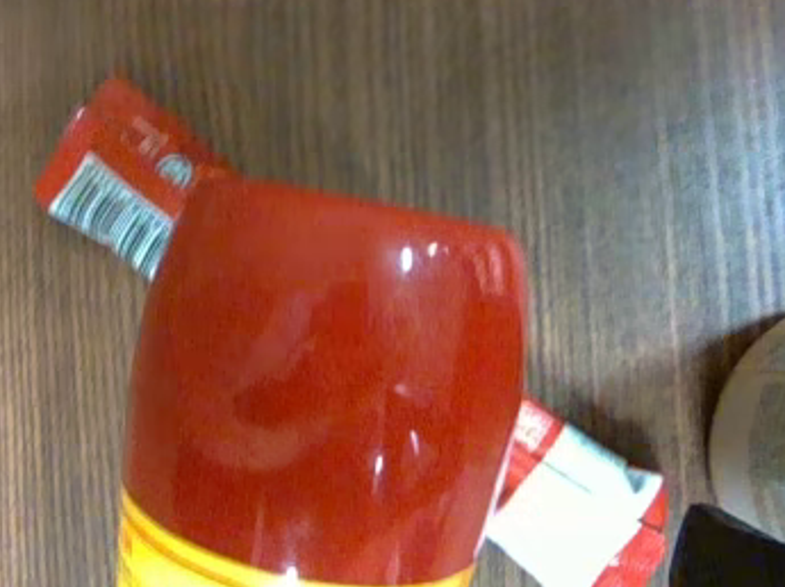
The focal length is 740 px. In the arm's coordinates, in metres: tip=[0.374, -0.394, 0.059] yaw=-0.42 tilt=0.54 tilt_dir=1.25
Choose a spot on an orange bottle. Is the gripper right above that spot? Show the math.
Orange bottle: at (331, 351)
Going straight down, the gripper lands at: (333, 464)
Error right in the picture ≈ 0.002 m
Error up in the picture ≈ 0.024 m
Picture right, in the arm's axes = (cos(yaw), sin(yaw)) = (cos(-0.42), sin(-0.42)) = (0.913, -0.408)
Picture up, in the arm's axes = (-sin(yaw), cos(yaw)) = (0.408, 0.913)
Move = error right · picture right + error up · picture up = 0.002 · (0.913, -0.408) + 0.024 · (0.408, 0.913) = (0.012, 0.021) m
Target = tip + move = (0.374, -0.394) + (0.012, 0.021) = (0.386, -0.373) m
Distance to move = √(0.012² + 0.021²) = 0.024 m
Lined up (within 0.02 m)? 0.024 ≥ 0.02, so no
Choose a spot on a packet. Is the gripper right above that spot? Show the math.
Packet: at (579, 519)
Going straight down, the gripper lands at: (333, 464)
Error right in the picture ≈ 0.048 m
Error up in the picture ≈ -0.008 m
Picture right, in the arm's axes = (cos(yaw), sin(yaw)) = (cos(-0.42), sin(-0.42)) = (0.913, -0.408)
Picture up, in the arm's axes = (-sin(yaw), cos(yaw)) = (0.408, 0.913)
Move = error right · picture right + error up · picture up = 0.048 · (0.913, -0.408) + (-0.008) · (0.408, 0.913) = (0.041, -0.027) m
Target = tip + move = (0.374, -0.394) + (0.041, -0.027) = (0.415, -0.421) m
Distance to move = √(0.041² + (-0.027)²) = 0.049 m
Lined up (within 0.02 m)? 0.049 ≥ 0.02, so no
